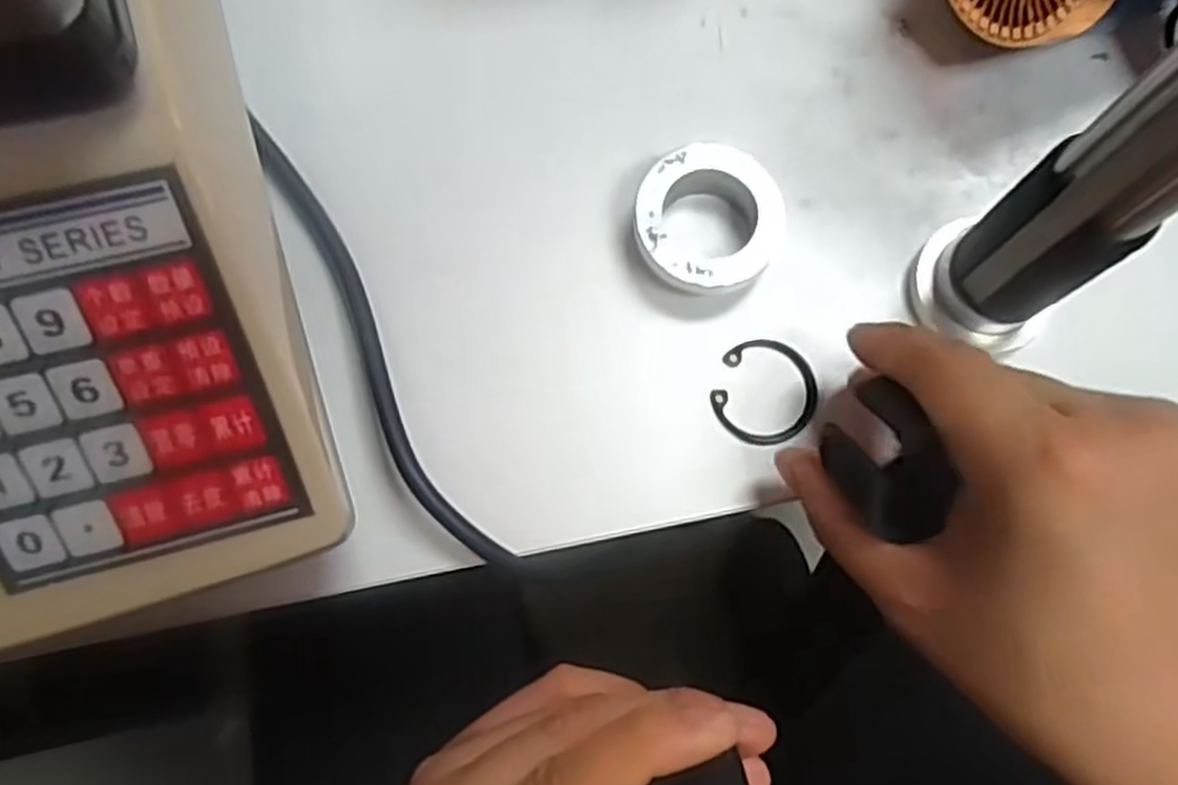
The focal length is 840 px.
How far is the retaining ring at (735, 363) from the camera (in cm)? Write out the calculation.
Opposite edges: (708, 394), (820, 394)
Physical size ≈ 3.8 cm
Size in pixels = 820 - 708 = 112 px
Depth = focal length × physical size / size in pixels = 840 × 3.8 / 112 = 28.5 cm
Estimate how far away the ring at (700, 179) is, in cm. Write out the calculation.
Opposite edges: (709, 142), (709, 295)
Physical size ≈ 5.2 cm
Size in pixels = 295 - 142 = 153 px
Depth = focal length × physical size / size in pixels = 840 × 5.2 / 153 = 28.5 cm
